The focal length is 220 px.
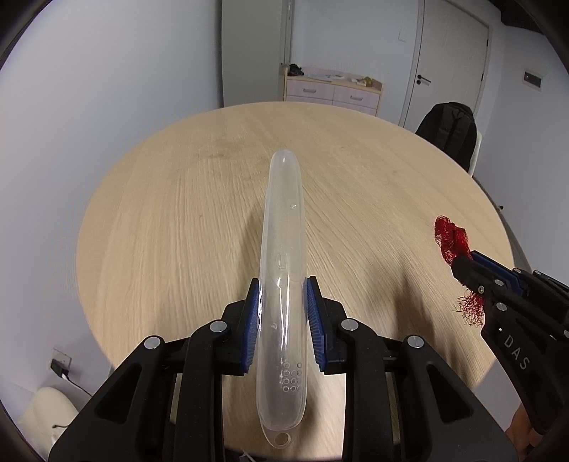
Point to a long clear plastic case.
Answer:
(283, 267)

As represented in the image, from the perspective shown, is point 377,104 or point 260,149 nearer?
point 260,149

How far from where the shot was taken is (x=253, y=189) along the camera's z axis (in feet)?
0.930

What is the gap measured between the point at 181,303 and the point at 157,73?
39.19 inches

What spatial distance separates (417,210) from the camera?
269mm

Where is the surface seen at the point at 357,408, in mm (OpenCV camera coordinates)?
(20, 46, 41)

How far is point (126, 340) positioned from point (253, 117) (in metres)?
0.541

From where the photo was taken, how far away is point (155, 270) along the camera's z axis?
0.192 metres

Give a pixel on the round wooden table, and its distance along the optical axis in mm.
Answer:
[178,231], 229 mm

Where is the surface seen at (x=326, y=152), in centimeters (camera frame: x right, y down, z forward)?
(8.0, -14.6, 36.8)

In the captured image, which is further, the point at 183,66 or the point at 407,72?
the point at 407,72

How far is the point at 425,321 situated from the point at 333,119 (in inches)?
20.99

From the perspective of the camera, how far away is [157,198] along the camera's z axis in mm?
270

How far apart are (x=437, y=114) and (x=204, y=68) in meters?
1.322

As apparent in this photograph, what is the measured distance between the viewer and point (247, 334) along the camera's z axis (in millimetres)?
77

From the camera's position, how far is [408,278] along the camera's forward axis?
0.639 ft

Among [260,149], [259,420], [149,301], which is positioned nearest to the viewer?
[259,420]

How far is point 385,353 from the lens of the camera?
0.064m

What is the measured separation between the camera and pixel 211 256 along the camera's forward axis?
208 millimetres
